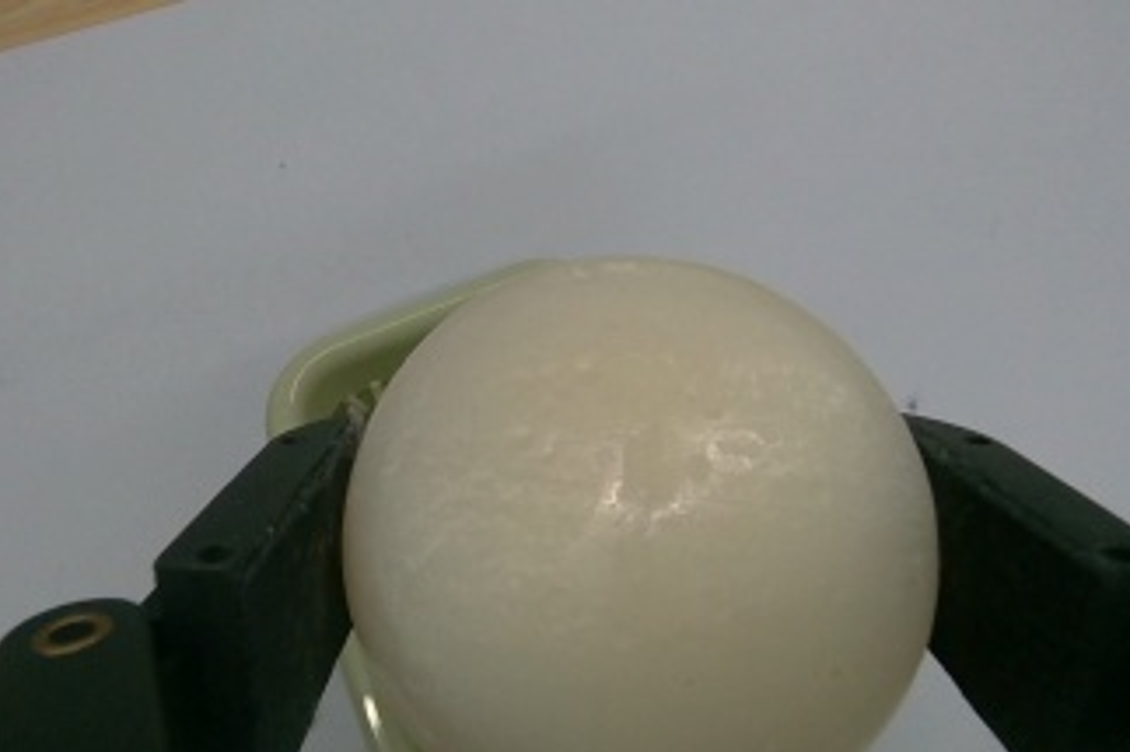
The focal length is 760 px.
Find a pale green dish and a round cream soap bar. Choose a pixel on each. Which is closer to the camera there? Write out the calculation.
Pale green dish: at (344, 369), depth ≈ 17.2 cm
Round cream soap bar: at (641, 550), depth ≈ 7.1 cm
Comparison: 7.1 < 17.2
Closer to the camera: round cream soap bar
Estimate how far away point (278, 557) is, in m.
0.071
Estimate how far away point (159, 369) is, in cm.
20.5
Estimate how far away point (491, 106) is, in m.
0.242
